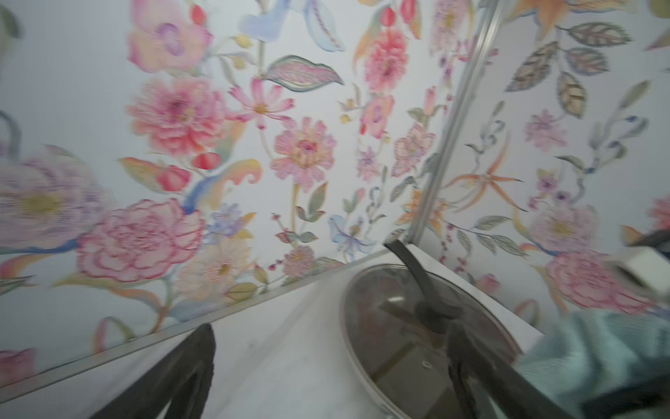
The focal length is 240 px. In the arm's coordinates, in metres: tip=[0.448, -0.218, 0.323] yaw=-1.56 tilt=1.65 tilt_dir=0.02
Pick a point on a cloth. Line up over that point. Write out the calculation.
Cloth: pixel (575, 371)
Where the gripper would land: below the picture
Gap right in the picture ≈ 0.222 m
Gap up in the picture ≈ 0.062 m
Picture right, in the arm's axes = (cos(yaw), sin(yaw)) = (cos(-1.56), sin(-1.56)) = (0.011, -1.000)
Picture up, in the arm's axes = (-sin(yaw), cos(yaw)) = (1.000, 0.011)
Move = gap right × picture right + gap up × picture up = 0.222 × (0.011, -1.000) + 0.062 × (1.000, 0.011) = (0.064, -0.221) m
Goal = tip + move = (0.448, -0.218) + (0.064, -0.221) = (0.512, -0.439) m
Distance to move = √(0.064² + (-0.221)²) = 0.230 m
Lined up before the move (within 0.02 m)? 0.230 ≥ 0.02, so no
